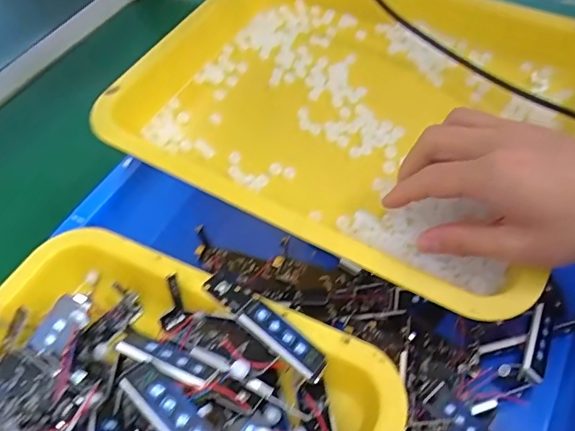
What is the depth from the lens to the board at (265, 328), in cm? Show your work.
Opposite edges: (211, 277), (321, 374)
Real size parallel to the image plane ≈ 8.0 cm
Apparent size = √((321 − 211)² + (374 − 277)²) = 147 px
Focal length ≈ 490 px
Depth = focal length × real size ÷ apparent size = 490 × 8.0 ÷ 147 = 26.7 cm
